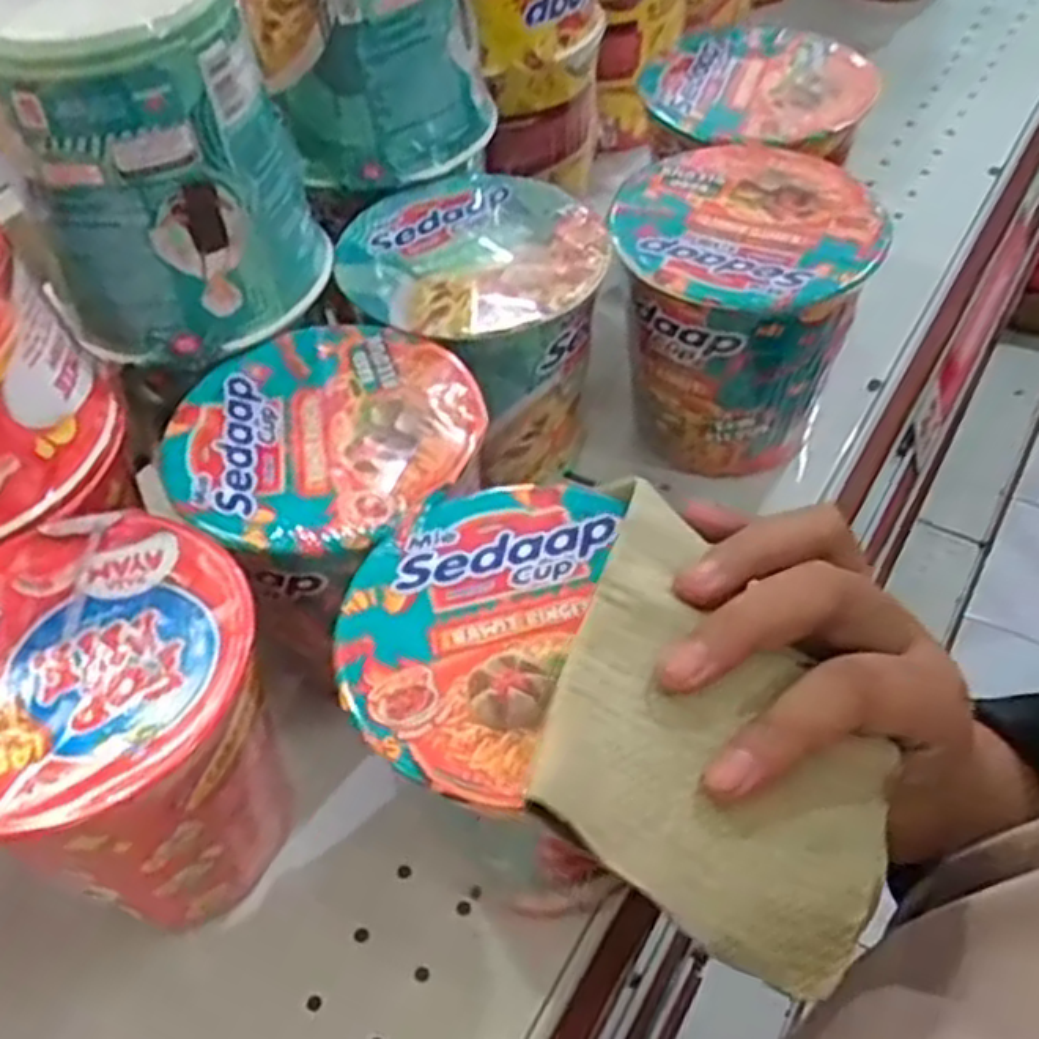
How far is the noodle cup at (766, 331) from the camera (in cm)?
44.6
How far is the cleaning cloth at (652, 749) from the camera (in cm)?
27.3
